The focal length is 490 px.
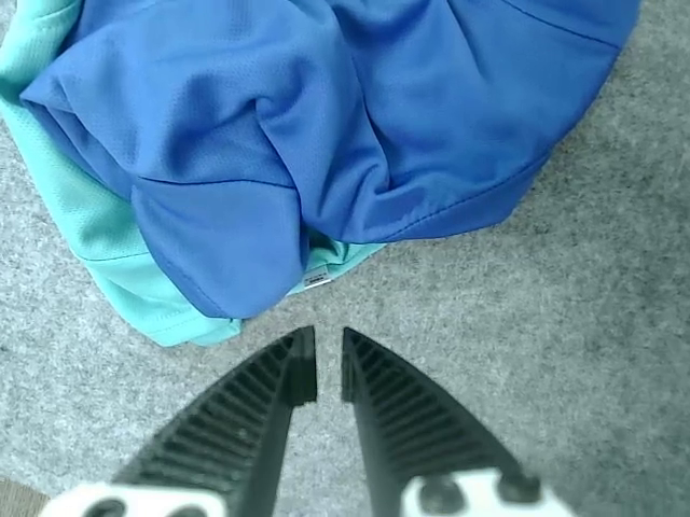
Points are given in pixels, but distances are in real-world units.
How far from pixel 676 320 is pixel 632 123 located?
0.323ft

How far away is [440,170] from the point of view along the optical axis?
8.58 inches

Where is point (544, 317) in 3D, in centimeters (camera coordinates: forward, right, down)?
(24.5, 10.1, 2.9)

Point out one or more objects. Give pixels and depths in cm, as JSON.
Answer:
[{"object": "teal shirt", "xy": [96, 215], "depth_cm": 20.9}, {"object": "crumpled blue shirt", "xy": [356, 117], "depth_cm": 20.5}]

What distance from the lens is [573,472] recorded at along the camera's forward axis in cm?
25.3

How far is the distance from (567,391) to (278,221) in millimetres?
170

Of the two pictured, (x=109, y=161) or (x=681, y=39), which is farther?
(x=681, y=39)

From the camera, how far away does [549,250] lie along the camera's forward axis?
0.24 m

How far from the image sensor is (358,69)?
21.3 cm

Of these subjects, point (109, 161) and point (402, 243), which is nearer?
point (109, 161)

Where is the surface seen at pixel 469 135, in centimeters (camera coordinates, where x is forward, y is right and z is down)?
(21.8, 5.7, -5.6)

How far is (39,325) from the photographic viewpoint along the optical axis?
0.907 feet

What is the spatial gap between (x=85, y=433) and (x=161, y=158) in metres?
0.19

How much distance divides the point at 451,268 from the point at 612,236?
7.8 centimetres

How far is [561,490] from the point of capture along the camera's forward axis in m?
0.26

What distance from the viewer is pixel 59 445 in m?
0.28

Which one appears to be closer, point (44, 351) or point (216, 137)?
point (216, 137)

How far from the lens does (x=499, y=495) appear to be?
2.72 inches
